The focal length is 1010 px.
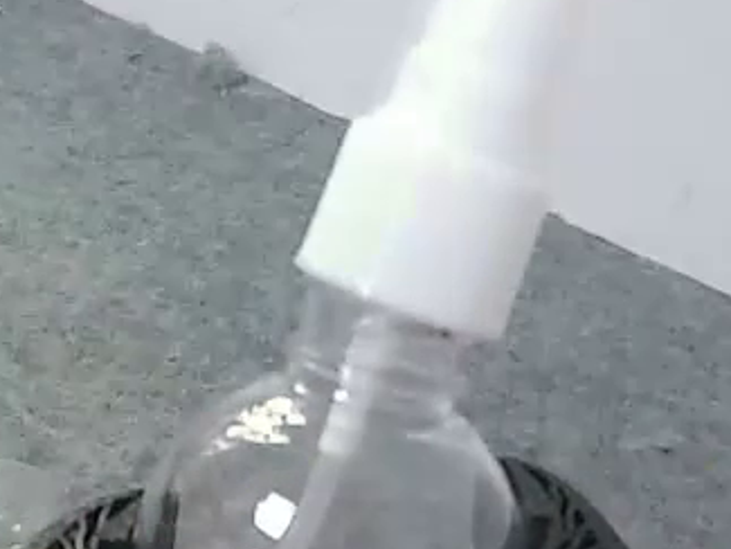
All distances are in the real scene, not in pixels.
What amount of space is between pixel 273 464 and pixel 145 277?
34.9 centimetres

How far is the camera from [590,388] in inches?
16.76

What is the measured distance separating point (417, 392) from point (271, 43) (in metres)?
0.520

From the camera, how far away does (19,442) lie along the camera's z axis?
0.356m

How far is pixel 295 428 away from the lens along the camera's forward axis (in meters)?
0.104

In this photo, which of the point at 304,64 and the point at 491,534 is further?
the point at 304,64

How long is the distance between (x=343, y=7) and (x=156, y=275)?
199mm

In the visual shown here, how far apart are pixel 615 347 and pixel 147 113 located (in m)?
0.282

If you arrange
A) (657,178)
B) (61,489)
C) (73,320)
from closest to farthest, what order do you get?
(61,489) → (73,320) → (657,178)

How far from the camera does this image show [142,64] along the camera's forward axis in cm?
60.7

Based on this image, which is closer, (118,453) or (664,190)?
(118,453)

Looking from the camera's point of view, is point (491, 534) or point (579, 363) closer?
point (491, 534)

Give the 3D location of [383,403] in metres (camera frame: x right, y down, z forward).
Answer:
(0.002, 0.013, 0.101)

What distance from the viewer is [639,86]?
1.564 feet

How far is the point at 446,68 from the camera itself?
96mm

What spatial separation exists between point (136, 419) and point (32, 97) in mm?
256

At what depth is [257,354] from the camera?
0.412 m

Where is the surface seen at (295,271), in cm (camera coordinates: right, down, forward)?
(-3.2, -0.2, 46.1)

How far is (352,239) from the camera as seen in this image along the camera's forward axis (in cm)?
9.8

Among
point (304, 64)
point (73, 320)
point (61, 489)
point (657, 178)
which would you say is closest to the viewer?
point (61, 489)

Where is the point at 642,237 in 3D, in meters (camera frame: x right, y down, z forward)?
(0.139, -0.019, 0.511)

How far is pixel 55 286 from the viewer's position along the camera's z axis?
0.428 meters

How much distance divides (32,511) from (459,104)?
28.1 cm
